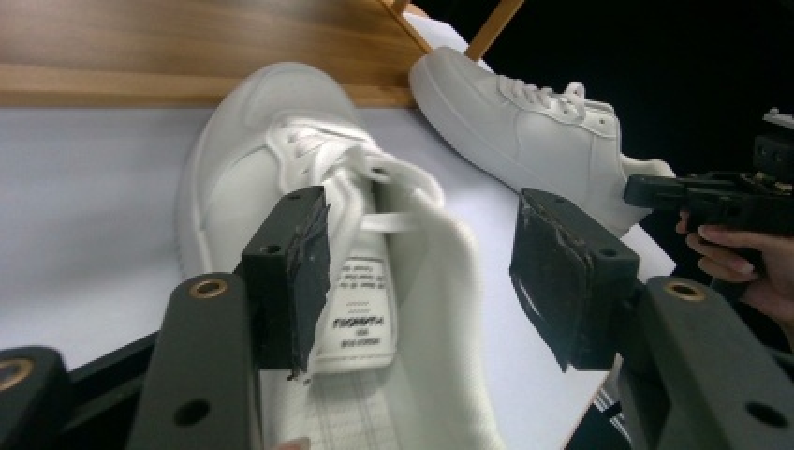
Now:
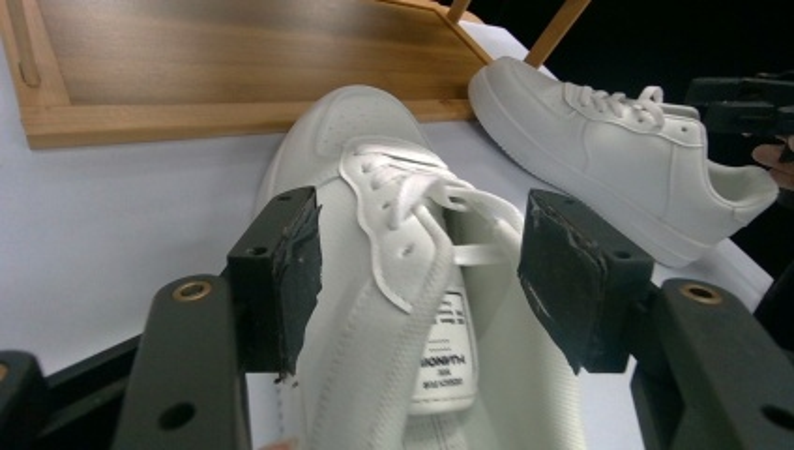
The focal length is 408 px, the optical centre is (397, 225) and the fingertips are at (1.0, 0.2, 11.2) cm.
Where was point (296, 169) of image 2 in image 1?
[223, 140]
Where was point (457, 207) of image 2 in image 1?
[380, 178]
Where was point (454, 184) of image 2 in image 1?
[374, 155]
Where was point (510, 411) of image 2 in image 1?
[424, 367]
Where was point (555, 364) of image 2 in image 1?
[462, 318]
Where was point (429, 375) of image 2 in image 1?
[347, 335]
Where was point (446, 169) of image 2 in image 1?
[373, 144]
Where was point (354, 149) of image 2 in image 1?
[282, 120]
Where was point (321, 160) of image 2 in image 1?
[248, 131]
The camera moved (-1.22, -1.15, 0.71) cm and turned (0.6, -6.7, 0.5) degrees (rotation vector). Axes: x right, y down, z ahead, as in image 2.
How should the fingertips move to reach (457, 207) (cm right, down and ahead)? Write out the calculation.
Same point in image 1: (380, 178)
Lens distortion: small
Without the rotation = (380, 178) rotated by (-0.6, 6.7, -0.5) degrees = (427, 182)
Shift in x = 427 - 457 = -30 px
Pixels from centre = 427 - 397 = 30 px
Depth = (focal length · move right - pixels from centre · move ahead) / shift = (408 · (-1.22) - 30 · 0.71) / (-30) = (-497.76 - 21.3) / (-30) = -519.06 / (-30) = 17.3 cm
Right of the camera = (x - centre x) · depth / focal length = (457 - 397) · 17.3 / 408 = 2.5 cm
Down from the camera = (y - centre y) · depth / focal length = (207 - 225) · 17.3 / 408 = -0.8 cm
Offset = (right, down, depth) - fingertips = (2.5, -0.8, 17.3) - (1.0, 0.2, 11.2) = (1.5, -1.0, 6.1) cm
Between the fingers? no
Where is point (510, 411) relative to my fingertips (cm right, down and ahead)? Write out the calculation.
Same point in image 1: (424, 367)
Lens distortion: small
Without the rotation = (424, 367) rotated by (-0.6, 6.7, -0.5) degrees = (474, 374)
Shift in y = 374 - 411 = -37 px
Pixels from centre = 374 - 225 = 149 px
Depth = (focal length · move down - pixels from centre · move ahead) / shift = (408 · (-1.15) - 149 · 0.71) / (-37) = (-469.2 - 105.79) / (-37) = -574.99 / (-37) = 15.5 cm
Right of the camera = (x - centre x) · depth / focal length = (510 - 397) · 15.5 / 408 = 4.3 cm
Down from the camera = (y - centre y) · depth / focal length = (411 - 225) · 15.5 / 408 = 7.1 cm
Offset = (right, down, depth) - fingertips = (4.3, 7.1, 15.5) - (1.0, 0.2, 11.2) = (3.3, 6.9, 4.3) cm
Between the fingers? no
